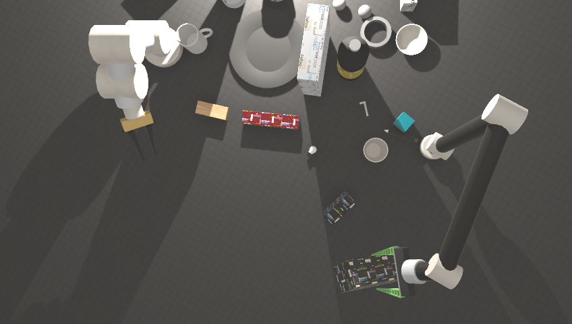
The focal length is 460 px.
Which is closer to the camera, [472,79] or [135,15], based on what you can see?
[472,79]

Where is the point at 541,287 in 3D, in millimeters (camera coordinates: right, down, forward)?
(822, 402, 1470)

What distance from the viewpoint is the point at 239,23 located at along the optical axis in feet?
5.058

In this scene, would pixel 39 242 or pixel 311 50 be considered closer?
pixel 311 50

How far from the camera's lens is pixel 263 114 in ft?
4.977

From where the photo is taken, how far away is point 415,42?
1.497 metres

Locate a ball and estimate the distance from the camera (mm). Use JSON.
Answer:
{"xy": [339, 4], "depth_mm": 1483}

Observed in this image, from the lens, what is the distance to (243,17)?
1.540 m

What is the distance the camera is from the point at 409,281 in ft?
3.873

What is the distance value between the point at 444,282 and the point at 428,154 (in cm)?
49.2

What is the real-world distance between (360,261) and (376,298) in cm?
30.4

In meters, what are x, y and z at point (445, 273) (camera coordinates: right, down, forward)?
(0.378, 0.264, 1.084)

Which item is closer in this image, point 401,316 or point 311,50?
point 311,50

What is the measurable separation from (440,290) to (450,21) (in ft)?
2.878

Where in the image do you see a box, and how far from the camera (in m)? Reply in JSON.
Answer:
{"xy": [270, 119], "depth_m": 1.515}

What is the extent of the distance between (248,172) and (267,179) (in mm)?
70

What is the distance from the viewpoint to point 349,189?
152.6cm

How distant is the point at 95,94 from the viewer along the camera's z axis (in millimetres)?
1610

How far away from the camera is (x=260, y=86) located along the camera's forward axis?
153.7 centimetres
